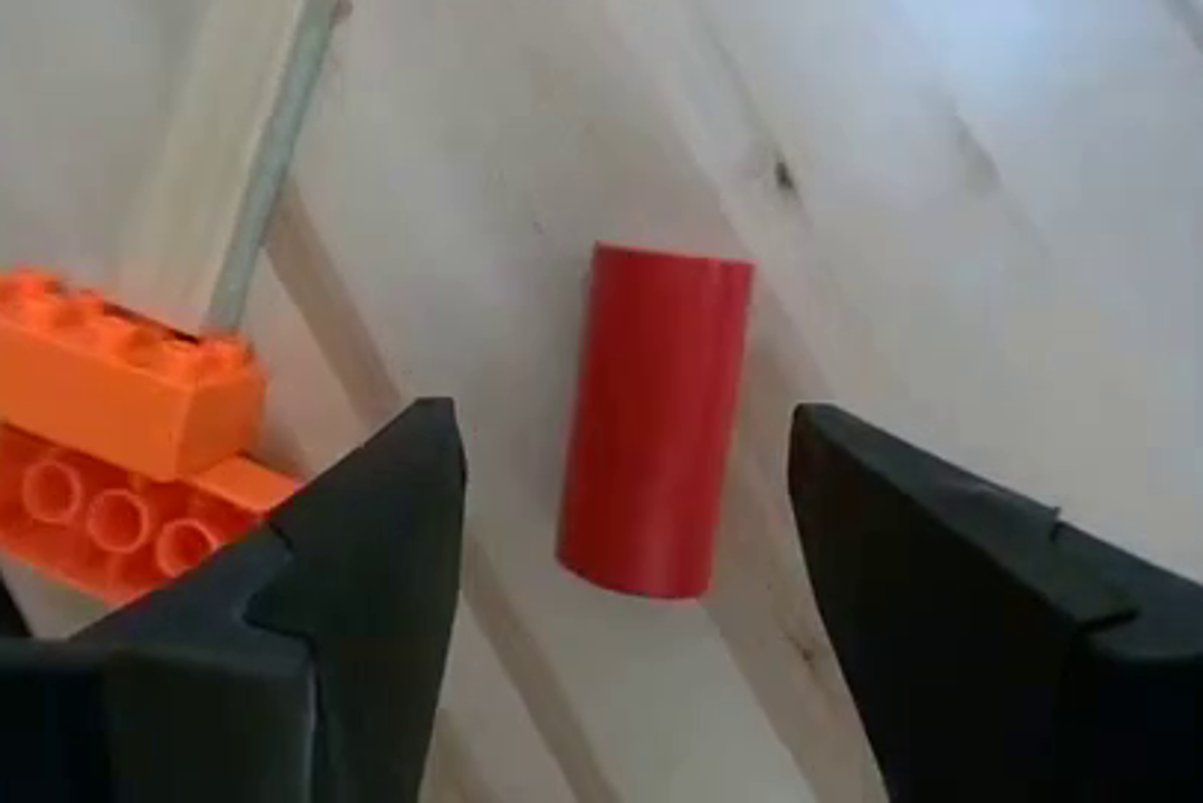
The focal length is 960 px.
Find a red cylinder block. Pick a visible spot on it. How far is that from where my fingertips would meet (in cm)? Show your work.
Where the fingertips would meet: pixel (634, 439), depth ≈ 10.9 cm
Red cylinder block: pixel (653, 419), depth ≈ 16.4 cm
Forward = object depth − fingertip depth = 16.4 − 10.9 = 5.5 cm
Right of the fingertips ≈ 0.9 cm
Down from the fingertips ≈ 0.6 cm
Distance = √(forward² + right² + down²) = √(5.5² + 0.9² + 0.6²) = 5.6 cm
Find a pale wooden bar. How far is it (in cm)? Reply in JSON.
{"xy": [238, 114], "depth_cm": 19.7}
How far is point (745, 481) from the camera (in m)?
0.189
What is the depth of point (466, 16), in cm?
19.6
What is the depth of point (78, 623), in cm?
22.0
